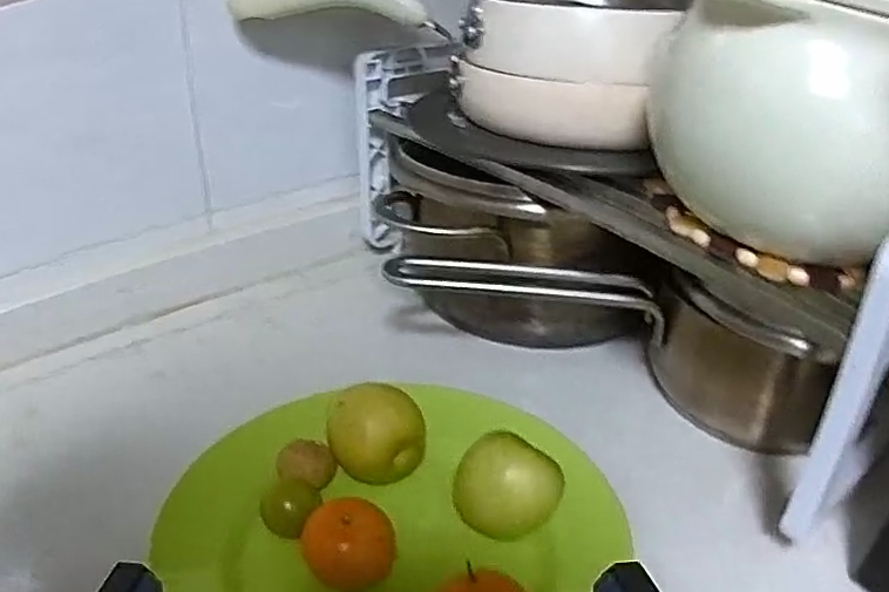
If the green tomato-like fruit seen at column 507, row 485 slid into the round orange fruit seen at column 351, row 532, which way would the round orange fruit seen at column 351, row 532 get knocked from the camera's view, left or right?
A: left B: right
A

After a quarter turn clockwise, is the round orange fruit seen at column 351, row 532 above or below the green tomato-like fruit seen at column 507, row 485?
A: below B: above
B

